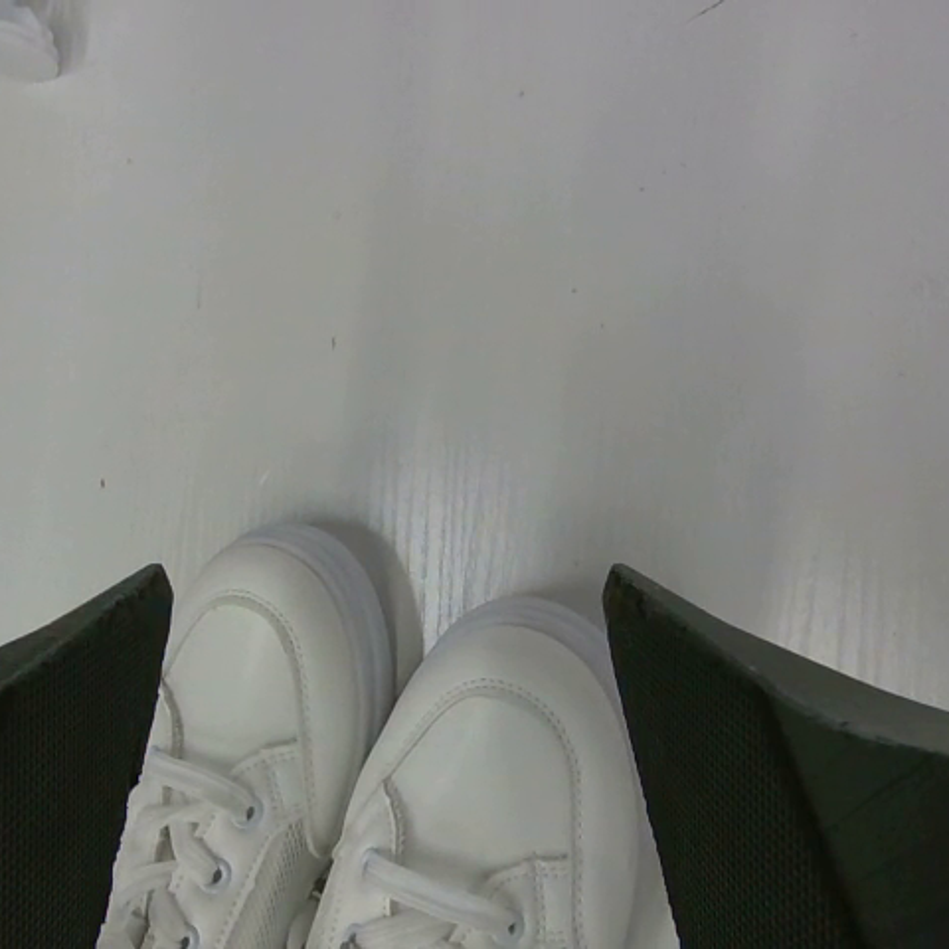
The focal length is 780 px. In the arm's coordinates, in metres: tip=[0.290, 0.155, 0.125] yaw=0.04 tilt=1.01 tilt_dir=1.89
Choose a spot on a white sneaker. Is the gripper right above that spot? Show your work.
White sneaker: pixel (275, 690)
Spot straight below the gripper: (523, 566)
Gap right in the picture ≈ -0.066 m
Gap up in the picture ≈ -0.036 m
Picture right, in the arm's axes = (cos(yaw), sin(yaw)) = (cos(0.04), sin(0.04)) = (0.999, 0.040)
Picture up, in the arm's axes = (-sin(yaw), cos(yaw)) = (-0.040, 0.999)
Move = gap right × picture right + gap up × picture up = -0.066 × (0.999, 0.040) + (-0.036) × (-0.040, 0.999) = (-0.064, -0.039) m
Target = tip + move = (0.290, 0.155) + (-0.064, -0.039) = (0.226, 0.116) m
Distance to move = √((-0.064)² + (-0.039)²) = 0.075 m
Lined up (within 0.02 m)? 0.075 ≥ 0.02, so no
